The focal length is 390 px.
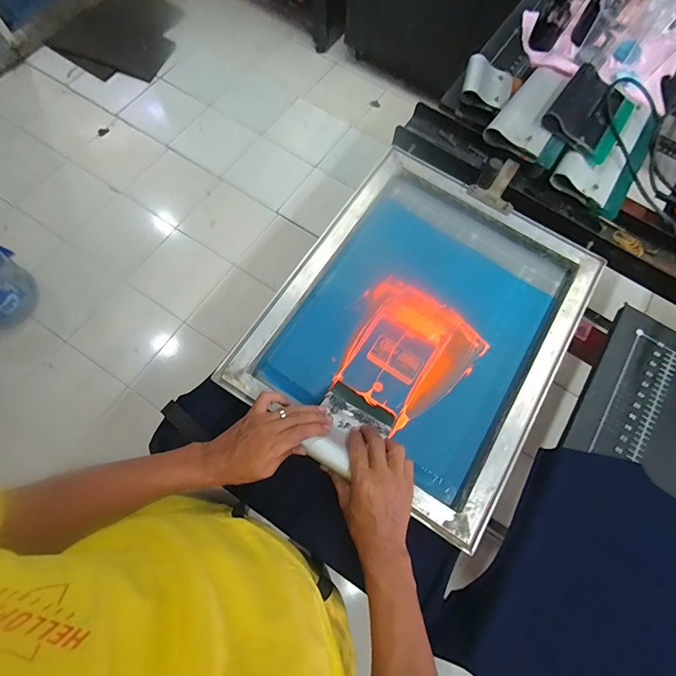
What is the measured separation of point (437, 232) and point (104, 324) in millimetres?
1248

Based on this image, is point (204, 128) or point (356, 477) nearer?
point (356, 477)

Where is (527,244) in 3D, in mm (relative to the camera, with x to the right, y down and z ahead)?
(325, -161, 662)

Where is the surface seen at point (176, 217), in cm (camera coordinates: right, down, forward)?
(-67.6, -50.5, 160.9)

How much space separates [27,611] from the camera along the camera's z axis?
20.6cm

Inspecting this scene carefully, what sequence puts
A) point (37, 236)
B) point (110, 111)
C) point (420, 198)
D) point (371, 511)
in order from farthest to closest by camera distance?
point (110, 111)
point (37, 236)
point (420, 198)
point (371, 511)

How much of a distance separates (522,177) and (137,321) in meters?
1.29

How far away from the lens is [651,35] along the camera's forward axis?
78.0 cm

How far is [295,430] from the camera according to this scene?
0.46 meters

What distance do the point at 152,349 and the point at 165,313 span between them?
0.459 feet

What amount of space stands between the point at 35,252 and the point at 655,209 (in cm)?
198.4

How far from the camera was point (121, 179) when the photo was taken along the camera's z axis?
63.00 inches

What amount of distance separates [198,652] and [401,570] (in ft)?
0.83

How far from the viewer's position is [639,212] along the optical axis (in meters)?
0.77

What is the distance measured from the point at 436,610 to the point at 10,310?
152.6 cm

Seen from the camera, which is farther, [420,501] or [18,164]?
[18,164]

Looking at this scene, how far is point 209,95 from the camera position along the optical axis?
5.883 feet

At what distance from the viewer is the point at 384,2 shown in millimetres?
1563

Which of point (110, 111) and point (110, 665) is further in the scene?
point (110, 111)

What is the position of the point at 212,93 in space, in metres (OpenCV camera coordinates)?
(-0.583, -1.137, 1.787)

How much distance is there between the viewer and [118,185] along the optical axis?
1591mm

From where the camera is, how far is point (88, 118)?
1638 mm

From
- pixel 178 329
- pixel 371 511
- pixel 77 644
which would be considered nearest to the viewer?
pixel 77 644
